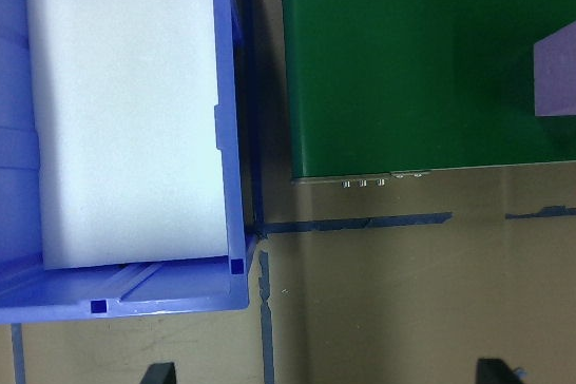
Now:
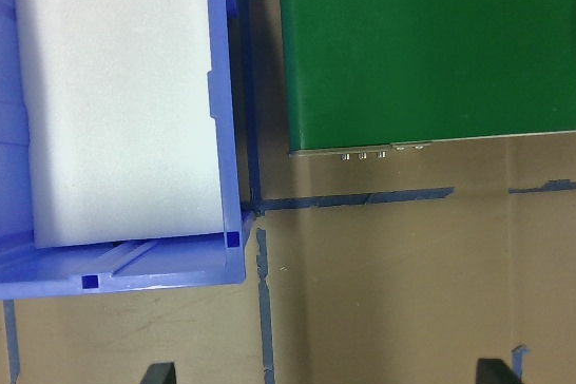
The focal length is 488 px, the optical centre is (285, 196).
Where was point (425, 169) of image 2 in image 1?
[424, 194]
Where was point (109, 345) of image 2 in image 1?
[113, 365]
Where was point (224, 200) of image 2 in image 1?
[229, 229]
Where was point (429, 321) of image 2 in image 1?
[428, 343]
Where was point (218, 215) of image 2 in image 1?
[223, 240]
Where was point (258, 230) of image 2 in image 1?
[261, 253]
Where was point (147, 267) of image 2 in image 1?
[153, 291]
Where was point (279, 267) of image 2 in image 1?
[280, 289]
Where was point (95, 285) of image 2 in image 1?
[103, 310]
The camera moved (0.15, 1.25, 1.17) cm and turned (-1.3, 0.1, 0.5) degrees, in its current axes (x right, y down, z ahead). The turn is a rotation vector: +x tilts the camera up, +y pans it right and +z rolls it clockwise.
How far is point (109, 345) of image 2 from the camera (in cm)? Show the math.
In image 1: (113, 365)
Lens distortion: small
Corrected for the turn = (113, 365) rotated by (1.3, -0.1, -0.5) degrees = (115, 354)
Parallax in y = 354 − 345 = 9 px, too small to triangulate
Depth by eye ≈ 46.6 cm
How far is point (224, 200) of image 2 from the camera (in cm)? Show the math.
In image 1: (229, 229)
Lens distortion: small
Corrected for the turn = (229, 229) rotated by (1.3, -0.1, -0.5) degrees = (228, 218)
Parallax in y = 218 − 200 = 18 px
Pixels from centre = 218 − 196 = 22 px
Depth = (focal length × move down − pixels from centre × move ahead) ÷ parallax = (488 × 1.25 − 22 × 1.17) ÷ 18 = (610 − 25.74) ÷ 18 = 584.26 ÷ 18 = 32.5 cm
